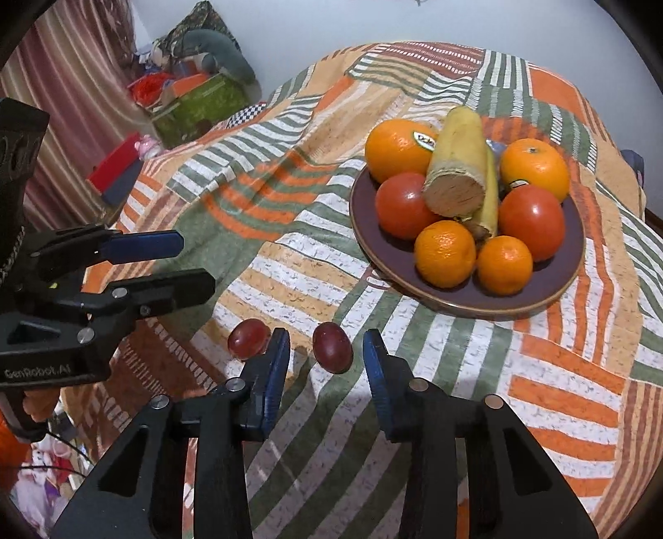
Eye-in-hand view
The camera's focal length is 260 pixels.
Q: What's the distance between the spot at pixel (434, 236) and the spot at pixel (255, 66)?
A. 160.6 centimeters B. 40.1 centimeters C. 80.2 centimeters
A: A
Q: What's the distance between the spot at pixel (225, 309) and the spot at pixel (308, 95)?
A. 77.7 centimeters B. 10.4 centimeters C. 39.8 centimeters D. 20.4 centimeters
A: C
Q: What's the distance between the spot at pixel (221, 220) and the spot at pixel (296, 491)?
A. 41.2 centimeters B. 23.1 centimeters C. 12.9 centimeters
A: B
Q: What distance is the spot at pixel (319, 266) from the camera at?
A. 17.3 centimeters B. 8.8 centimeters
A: A
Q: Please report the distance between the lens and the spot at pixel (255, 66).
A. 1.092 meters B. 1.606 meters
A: A
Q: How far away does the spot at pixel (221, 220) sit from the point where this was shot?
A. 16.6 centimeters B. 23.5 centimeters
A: B
